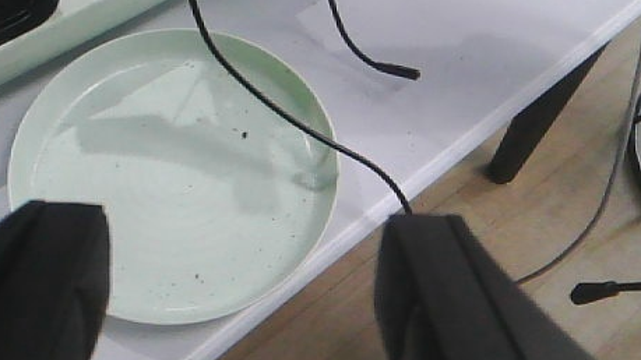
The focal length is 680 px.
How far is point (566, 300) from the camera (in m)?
1.159
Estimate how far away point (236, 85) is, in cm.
43.6
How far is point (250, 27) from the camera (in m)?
0.469
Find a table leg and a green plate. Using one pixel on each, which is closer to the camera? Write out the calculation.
Table leg: pixel (531, 124), depth ≈ 107.5 cm
Green plate: pixel (214, 191), depth ≈ 39.6 cm
Depths: 39.6 < 107.5
Answer: green plate
